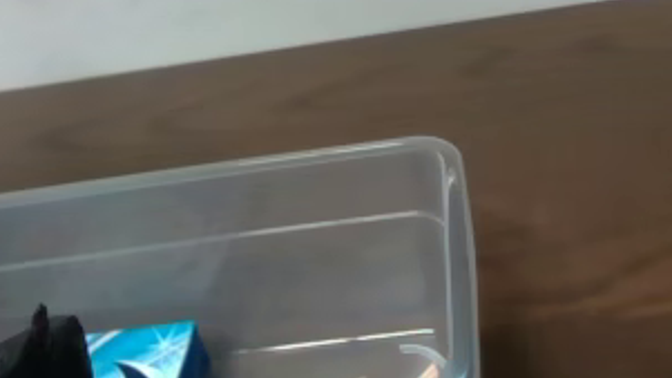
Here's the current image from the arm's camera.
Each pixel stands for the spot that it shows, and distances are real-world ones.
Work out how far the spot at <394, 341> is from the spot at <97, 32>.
41.2 cm
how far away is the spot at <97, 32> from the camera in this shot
62.3 cm
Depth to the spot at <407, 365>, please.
32.4 cm
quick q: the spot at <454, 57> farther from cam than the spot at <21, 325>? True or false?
True
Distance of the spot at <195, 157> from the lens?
52.2 cm
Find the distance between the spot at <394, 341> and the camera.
33.8 cm
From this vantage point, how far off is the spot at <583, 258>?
34.8 cm
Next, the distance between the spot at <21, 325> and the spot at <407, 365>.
17.0 cm
